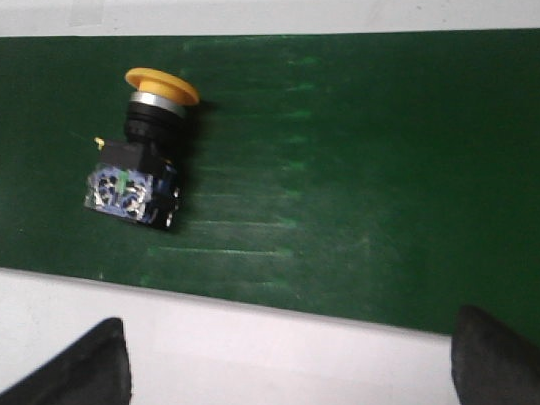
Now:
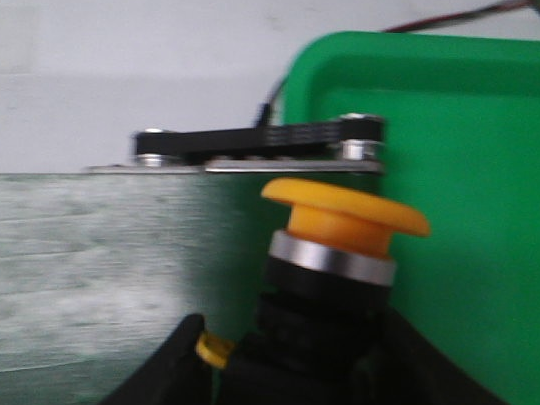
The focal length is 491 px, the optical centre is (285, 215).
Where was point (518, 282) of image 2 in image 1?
out of view
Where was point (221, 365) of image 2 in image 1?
on the gripper
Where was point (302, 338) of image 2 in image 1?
moved
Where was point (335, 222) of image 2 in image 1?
moved
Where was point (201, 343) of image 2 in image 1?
on the gripper
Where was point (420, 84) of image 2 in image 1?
out of view
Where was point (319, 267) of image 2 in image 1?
moved
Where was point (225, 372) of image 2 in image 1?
on the gripper
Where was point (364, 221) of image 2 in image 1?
moved
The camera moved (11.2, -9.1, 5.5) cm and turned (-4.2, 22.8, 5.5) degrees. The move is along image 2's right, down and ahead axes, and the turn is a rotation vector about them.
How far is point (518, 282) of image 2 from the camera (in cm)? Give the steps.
Match in image 1: out of view, so can't triangulate
Depth by eye ≈ 29.1 cm
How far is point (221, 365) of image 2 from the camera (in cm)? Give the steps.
Match in image 1: it moves with the camera, so can't triangulate
Depth by eye ≈ 9.1 cm
